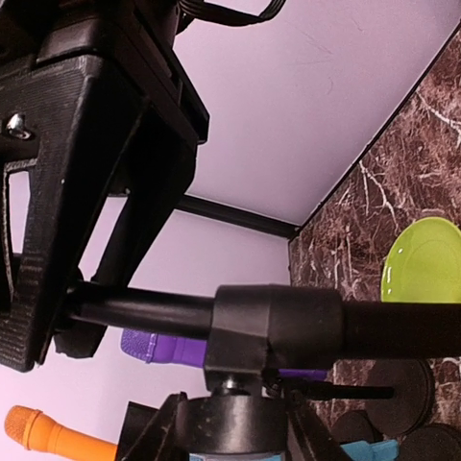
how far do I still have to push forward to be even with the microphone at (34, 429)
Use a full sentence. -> Projected onto the approach axis, the distance from the fingertips to the microphone at (34, 429) comes to 8 centimeters.
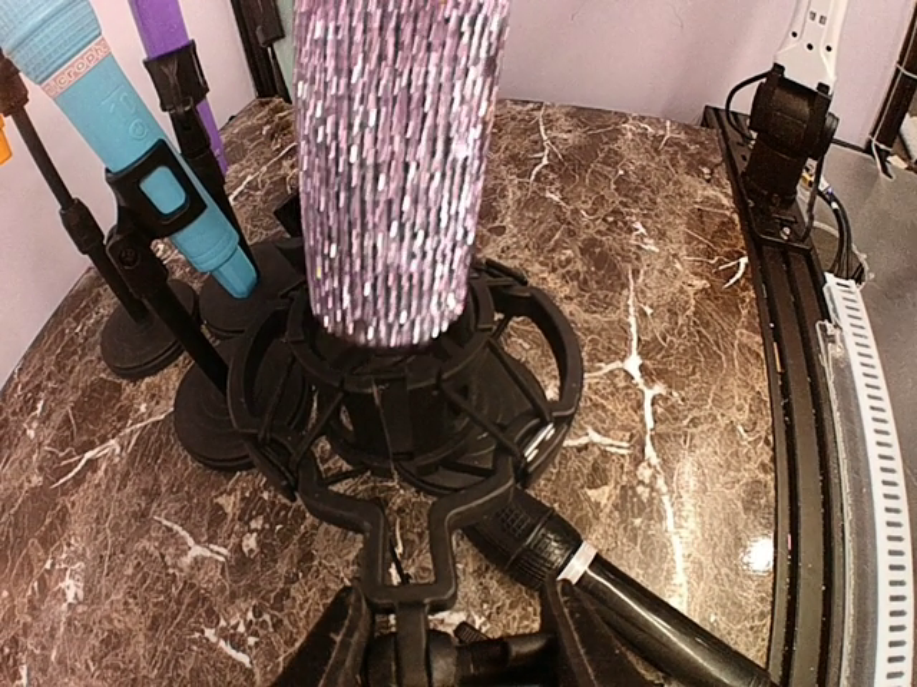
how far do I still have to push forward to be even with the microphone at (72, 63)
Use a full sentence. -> Projected onto the approach axis, the distance from the fingertips to the microphone at (72, 63) comes to 11 centimeters.
